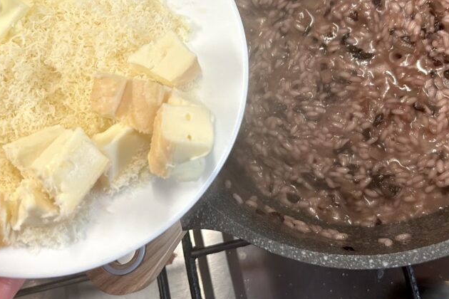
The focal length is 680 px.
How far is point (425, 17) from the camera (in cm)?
50.5
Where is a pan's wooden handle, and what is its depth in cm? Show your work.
Pixel: (138, 265)
Opposite edges: (101, 290), (185, 233)
Size in the image = √((185 - 101)² + (290 - 233)²) = 102 px
Real size ≈ 6.6 cm
Depth = focal length × real size / size in the image = 680 × 6.6 / 102 = 44.0 cm
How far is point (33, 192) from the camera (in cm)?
36.3
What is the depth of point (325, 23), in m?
0.520
